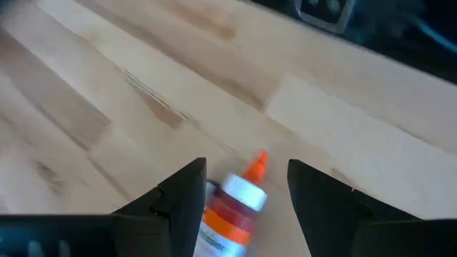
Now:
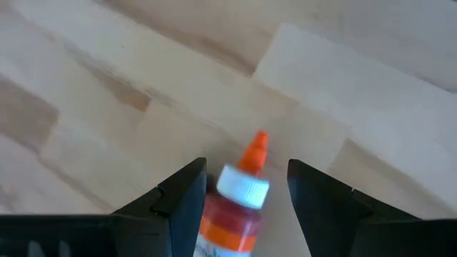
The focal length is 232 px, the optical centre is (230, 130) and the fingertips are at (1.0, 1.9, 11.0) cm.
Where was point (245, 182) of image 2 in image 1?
[246, 185]
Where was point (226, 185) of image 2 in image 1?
[229, 185]
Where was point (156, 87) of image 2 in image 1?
[189, 111]
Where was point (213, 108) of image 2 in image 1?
[229, 131]
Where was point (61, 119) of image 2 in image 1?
[111, 128]
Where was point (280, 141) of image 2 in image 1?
[277, 162]
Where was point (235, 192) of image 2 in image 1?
[237, 192]
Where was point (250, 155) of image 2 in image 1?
[252, 167]
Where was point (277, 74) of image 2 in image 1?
[281, 111]
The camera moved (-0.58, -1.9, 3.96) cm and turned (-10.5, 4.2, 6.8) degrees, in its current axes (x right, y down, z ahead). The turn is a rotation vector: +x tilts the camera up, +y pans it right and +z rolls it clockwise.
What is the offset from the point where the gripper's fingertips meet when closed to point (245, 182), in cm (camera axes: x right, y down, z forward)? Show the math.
In image 1: (246, 185)
Lens distortion: small
Without the rotation = (246, 185) rotated by (10.5, -4.2, -6.8) degrees = (233, 140)
Disparity in y = 140 - 182 = -42 px
Pixels from centre = 140 - 130 = 10 px
Depth = (focal length * move down - pixels from centre * move ahead) / disparity = (232 * (-1.9) - 10 * 3.96) / (-42) = (-440.8 - 39.6) / (-42) = -480.4 / (-42) = 11.4 cm
Right of the camera = (x - centre x) * depth / focal length = (245 - 230) * 11.4 / 232 = 0.7 cm
Down from the camera = (y - centre y) * depth / focal length = (182 - 130) * 11.4 / 232 = 2.6 cm
Offset = (right, down, depth) - fingertips = (0.7, 2.6, 11.4) - (1.0, 1.9, 11.0) = (-0.3, 0.7, 0.4) cm
Is that point where the fingertips would close? yes
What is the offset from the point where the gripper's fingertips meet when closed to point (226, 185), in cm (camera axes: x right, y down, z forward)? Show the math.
In image 1: (229, 185)
Lens distortion: small
Without the rotation = (229, 185) rotated by (10.5, -4.2, -6.8) degrees = (216, 142)
Disparity in y = 142 - 185 = -43 px
Pixels from centre = 142 - 130 = 12 px
Depth = (focal length * move down - pixels from centre * move ahead) / disparity = (232 * (-1.9) - 12 * 3.96) / (-43) = (-440.8 - 47.52) / (-43) = -488.32 / (-43) = 11.4 cm
Right of the camera = (x - centre x) * depth / focal length = (226 - 230) * 11.4 / 232 = -0.2 cm
Down from the camera = (y - centre y) * depth / focal length = (185 - 130) * 11.4 / 232 = 2.7 cm
Offset = (right, down, depth) - fingertips = (-0.2, 2.7, 11.4) - (1.0, 1.9, 11.0) = (-1.2, 0.8, 0.4) cm
Is that point where the fingertips would close? yes
